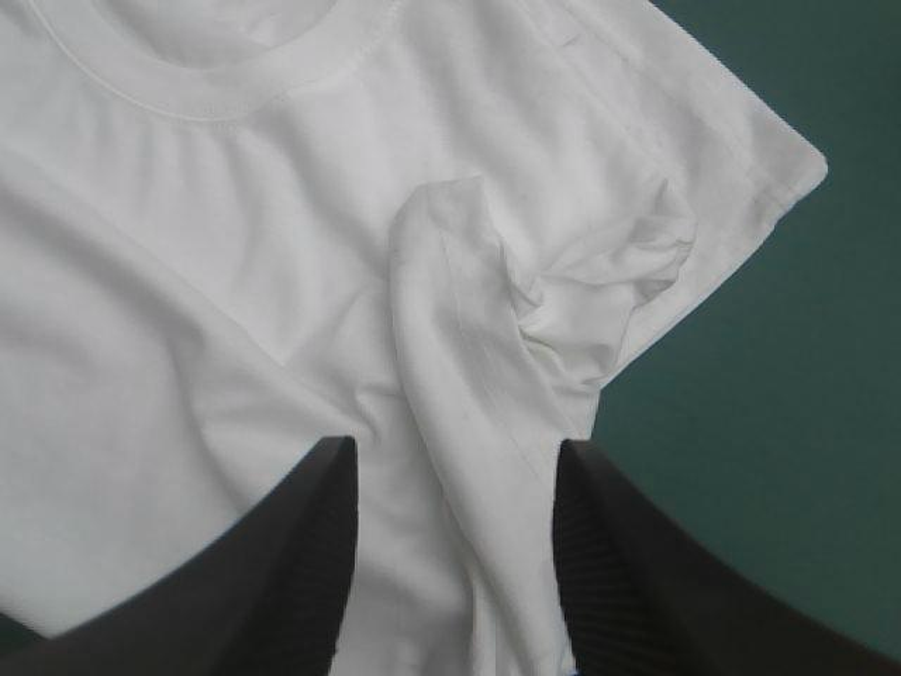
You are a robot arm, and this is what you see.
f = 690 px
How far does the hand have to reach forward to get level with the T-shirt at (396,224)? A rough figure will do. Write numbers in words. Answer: sixteen centimetres
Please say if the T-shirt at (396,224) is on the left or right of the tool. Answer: left
